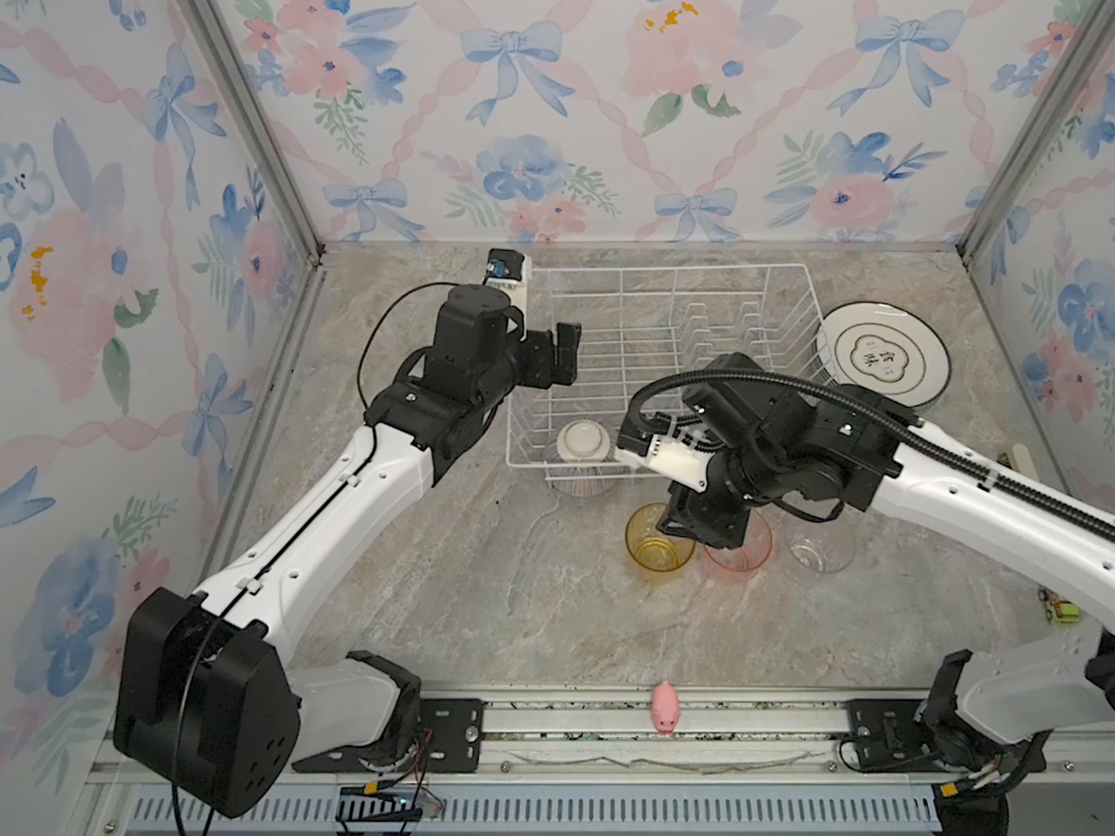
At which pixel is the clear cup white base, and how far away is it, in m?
(576, 490), 0.897 m
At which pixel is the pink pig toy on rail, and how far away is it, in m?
(666, 704), 0.767 m
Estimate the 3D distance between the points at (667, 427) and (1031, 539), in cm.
28.2
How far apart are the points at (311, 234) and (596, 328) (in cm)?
54.5
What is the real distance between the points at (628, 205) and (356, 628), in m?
0.761
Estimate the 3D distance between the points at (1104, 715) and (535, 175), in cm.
96.7
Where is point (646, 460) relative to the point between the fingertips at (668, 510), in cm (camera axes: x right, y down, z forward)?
-2.9, -7.0, -8.6
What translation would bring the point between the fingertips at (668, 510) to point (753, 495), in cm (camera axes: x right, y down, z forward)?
6.2, -4.9, -12.8
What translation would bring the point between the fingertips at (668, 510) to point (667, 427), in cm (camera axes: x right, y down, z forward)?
-1.1, -10.4, -10.8
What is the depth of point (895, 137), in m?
1.101
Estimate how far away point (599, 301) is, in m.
1.158
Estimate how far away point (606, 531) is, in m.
0.907
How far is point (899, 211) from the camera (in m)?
1.209
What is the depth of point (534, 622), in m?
0.833
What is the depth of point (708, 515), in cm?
62.3
